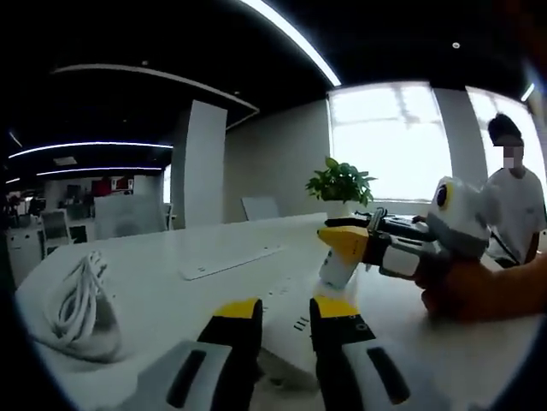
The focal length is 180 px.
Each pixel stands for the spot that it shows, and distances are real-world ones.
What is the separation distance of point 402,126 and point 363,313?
2.590 metres

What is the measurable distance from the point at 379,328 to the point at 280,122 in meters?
3.173

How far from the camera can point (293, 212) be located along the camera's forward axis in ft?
9.129

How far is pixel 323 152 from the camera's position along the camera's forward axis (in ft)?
8.050

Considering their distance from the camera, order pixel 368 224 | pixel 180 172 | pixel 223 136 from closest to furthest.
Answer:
pixel 368 224 < pixel 180 172 < pixel 223 136

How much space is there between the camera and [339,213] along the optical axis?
91.2 centimetres

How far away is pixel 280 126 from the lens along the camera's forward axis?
111.16 inches

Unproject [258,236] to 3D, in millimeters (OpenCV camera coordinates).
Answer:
(-84, 77, 643)

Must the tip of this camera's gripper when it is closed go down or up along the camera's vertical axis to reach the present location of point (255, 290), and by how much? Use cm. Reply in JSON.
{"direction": "down", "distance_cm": 5.6}

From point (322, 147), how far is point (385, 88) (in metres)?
1.405

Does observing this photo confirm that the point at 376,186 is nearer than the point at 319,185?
No

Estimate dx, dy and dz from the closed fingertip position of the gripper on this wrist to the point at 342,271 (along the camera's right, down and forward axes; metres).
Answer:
(0.069, 0.012, 0.062)

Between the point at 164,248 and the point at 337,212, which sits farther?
the point at 337,212

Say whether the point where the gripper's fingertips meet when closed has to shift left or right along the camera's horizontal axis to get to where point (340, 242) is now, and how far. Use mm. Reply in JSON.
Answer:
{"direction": "right", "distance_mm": 57}

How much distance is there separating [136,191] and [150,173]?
0.723 metres

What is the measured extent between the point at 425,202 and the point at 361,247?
7.454ft

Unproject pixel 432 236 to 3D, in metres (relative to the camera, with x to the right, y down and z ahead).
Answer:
(0.162, 0.023, 0.144)

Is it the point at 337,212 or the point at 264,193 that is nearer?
the point at 337,212

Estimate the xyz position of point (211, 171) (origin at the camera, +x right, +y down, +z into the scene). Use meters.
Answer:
(-1.120, -0.692, 2.668)

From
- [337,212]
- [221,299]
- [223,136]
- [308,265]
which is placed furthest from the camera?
[223,136]

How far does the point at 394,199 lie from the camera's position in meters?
1.975

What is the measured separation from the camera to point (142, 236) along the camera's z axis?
554 millimetres

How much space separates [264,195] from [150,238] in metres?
2.577

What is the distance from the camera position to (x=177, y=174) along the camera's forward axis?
2.454 m

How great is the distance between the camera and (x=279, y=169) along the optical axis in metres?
2.874

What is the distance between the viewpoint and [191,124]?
2303 mm

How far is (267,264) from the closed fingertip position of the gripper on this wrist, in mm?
238
